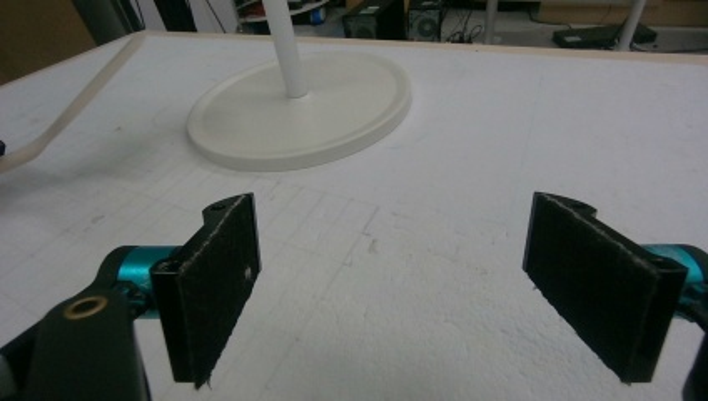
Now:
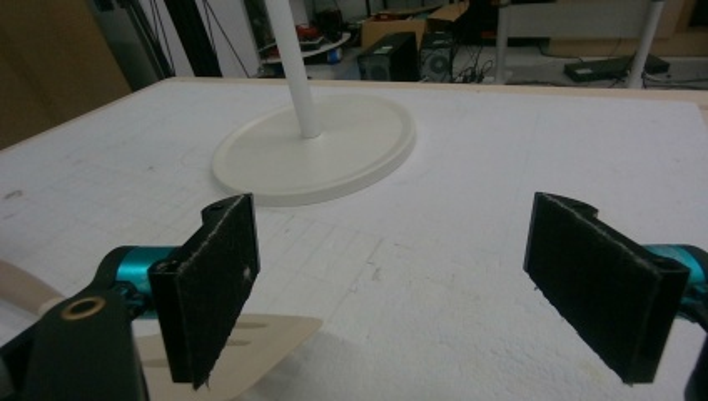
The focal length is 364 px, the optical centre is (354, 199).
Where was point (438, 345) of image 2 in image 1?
[443, 323]
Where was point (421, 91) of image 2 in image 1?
[416, 49]
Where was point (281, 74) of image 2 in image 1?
[263, 31]
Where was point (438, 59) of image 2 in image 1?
[426, 21]
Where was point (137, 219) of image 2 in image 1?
[104, 185]
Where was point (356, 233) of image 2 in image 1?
[349, 201]
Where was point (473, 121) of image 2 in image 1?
[472, 82]
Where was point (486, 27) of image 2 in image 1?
out of view
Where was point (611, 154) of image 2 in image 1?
[621, 119]
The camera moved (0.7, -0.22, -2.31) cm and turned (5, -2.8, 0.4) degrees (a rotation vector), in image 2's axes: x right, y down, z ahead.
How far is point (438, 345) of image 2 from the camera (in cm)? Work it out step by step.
In image 1: (443, 323)
Lens distortion: small
With the camera's turn undone = (443, 323) rotated by (-5, 2.8, -0.4) degrees = (467, 361)
Disparity in x = 467 - 438 = 29 px
Pixels from centre = 467 - 354 = 113 px
Depth = (focal length × move right - pixels from centre × move ahead) / disparity = (364 × 0.7 - 113 × (-2.31)) / 29 = (254.8 - (-261.03)) / 29 = 515.83 / 29 = 17.8 cm
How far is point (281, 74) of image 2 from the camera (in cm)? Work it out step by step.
In image 1: (263, 31)
Lens distortion: small
With the camera's turn undone = (263, 31) rotated by (-5, 2.8, -0.4) degrees = (284, 70)
Disparity in y = 70 - 74 = -4 px, too small to triangulate
Depth by eye ≈ 291.8 cm
